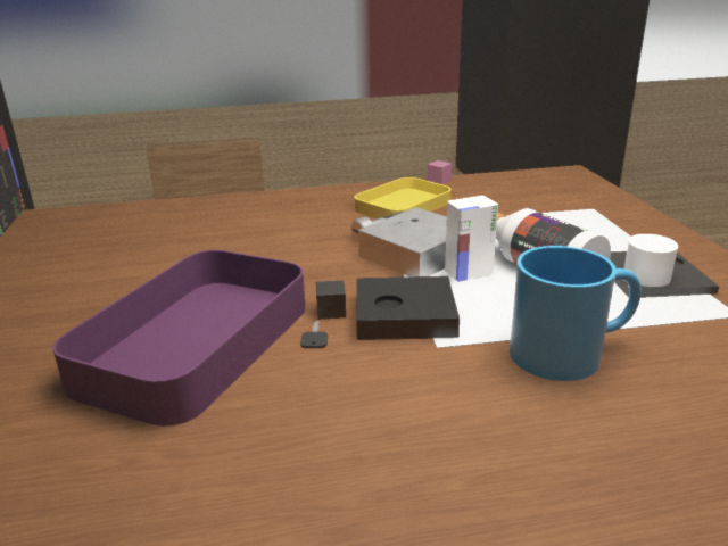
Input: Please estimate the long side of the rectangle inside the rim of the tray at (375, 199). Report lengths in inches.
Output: about 5 inches
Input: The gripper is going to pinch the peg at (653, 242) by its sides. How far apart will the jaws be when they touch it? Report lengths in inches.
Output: about 2 inches
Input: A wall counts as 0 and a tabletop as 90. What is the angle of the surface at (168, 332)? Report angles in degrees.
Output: about 90°
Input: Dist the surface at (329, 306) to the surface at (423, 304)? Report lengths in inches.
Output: about 4 inches
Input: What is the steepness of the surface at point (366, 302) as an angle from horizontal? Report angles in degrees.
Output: about 0°
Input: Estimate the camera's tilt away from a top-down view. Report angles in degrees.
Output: about 64°
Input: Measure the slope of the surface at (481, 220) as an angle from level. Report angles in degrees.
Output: about 90°
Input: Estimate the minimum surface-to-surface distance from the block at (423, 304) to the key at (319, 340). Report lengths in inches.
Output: about 1 inch
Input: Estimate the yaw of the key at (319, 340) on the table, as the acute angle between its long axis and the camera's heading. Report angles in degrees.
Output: about 2°
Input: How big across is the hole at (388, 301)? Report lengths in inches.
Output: about 1 inch
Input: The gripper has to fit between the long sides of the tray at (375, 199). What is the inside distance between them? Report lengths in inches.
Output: about 3 inches
